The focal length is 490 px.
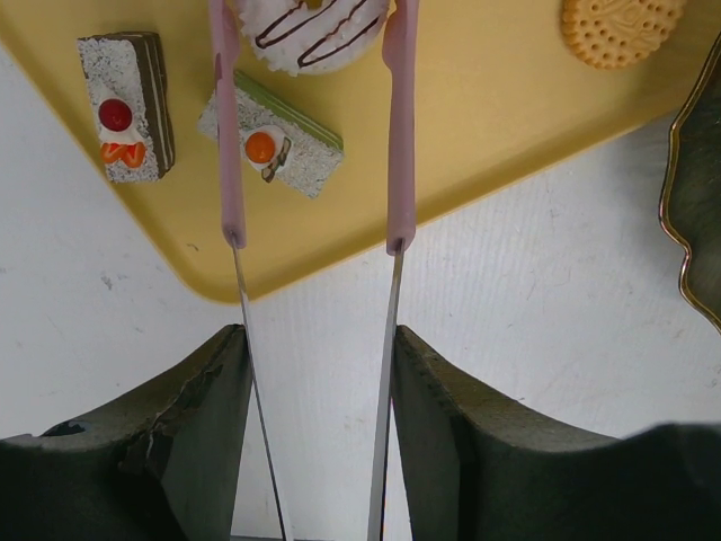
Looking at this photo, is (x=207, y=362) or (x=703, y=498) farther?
(x=207, y=362)

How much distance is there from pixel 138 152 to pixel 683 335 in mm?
328

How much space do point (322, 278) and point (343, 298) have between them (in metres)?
0.02

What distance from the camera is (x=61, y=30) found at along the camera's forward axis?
22.5 cm

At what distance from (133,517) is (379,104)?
0.726 ft

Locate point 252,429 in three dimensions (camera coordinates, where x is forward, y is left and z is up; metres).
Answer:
(0.353, 0.079, -0.117)

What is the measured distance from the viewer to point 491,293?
0.30m

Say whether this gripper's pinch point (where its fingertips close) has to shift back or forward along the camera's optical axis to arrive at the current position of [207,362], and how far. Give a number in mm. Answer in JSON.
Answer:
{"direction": "back", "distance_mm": 43}

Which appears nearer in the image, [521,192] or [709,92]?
[709,92]

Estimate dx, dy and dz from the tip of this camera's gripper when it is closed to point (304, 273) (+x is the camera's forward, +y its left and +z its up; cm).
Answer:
(13.2, 2.0, 1.8)

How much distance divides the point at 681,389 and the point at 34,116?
0.42 meters

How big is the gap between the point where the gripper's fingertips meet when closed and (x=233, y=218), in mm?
47

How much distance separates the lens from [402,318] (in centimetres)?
30.5

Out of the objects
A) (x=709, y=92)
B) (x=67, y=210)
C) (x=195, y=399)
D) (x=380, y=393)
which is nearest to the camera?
(x=195, y=399)

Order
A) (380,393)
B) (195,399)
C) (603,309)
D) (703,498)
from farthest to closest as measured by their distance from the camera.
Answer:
(380,393), (603,309), (195,399), (703,498)

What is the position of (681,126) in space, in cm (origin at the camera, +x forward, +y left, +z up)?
(21.6, -13.5, 6.1)

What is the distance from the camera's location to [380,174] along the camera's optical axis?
0.856ft

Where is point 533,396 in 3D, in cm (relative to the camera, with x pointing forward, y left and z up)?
(33.6, -11.6, -8.5)

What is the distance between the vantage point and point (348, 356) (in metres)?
0.32

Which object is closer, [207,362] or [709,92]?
[207,362]

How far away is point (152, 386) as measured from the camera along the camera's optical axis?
9.2cm

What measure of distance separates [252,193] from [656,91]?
0.20 metres

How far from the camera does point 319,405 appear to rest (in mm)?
340

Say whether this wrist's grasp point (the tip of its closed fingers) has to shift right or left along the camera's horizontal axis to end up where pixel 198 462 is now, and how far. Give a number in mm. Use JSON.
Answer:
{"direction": "left", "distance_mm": 17}

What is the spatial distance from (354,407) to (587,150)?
8.45 inches

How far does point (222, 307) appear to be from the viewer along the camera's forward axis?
30.1cm

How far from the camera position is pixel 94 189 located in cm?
26.4
